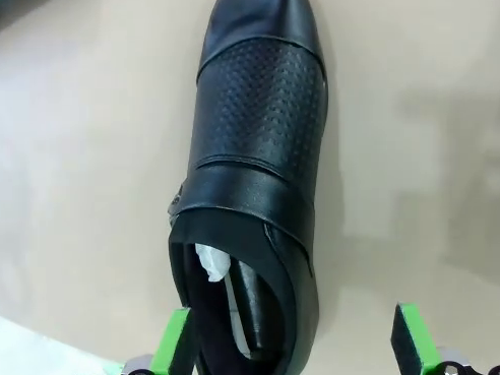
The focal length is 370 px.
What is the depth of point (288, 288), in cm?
16.5
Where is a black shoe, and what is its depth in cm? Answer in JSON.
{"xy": [245, 201], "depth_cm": 16.2}
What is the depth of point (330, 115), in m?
0.23
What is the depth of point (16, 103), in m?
0.32
